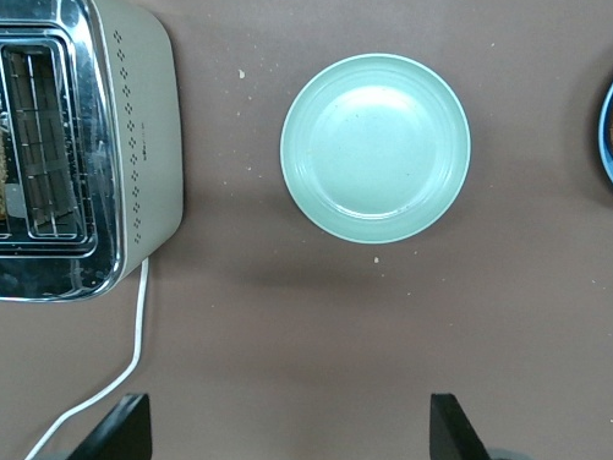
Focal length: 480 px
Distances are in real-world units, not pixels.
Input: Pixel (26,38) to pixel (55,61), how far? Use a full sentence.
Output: From pixel (26,38) to pixel (55,61) it is 0.023 metres.
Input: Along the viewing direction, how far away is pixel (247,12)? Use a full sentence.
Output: From where the picture was taken, pixel (247,12) is about 0.485 metres away.
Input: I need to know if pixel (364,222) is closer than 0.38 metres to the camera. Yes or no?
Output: No.
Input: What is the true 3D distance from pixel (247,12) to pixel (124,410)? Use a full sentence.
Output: The vector from pixel (247,12) to pixel (124,410) has a length of 0.443 metres.
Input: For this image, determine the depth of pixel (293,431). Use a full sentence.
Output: The distance between the lens and pixel (293,431) is 0.618 metres.
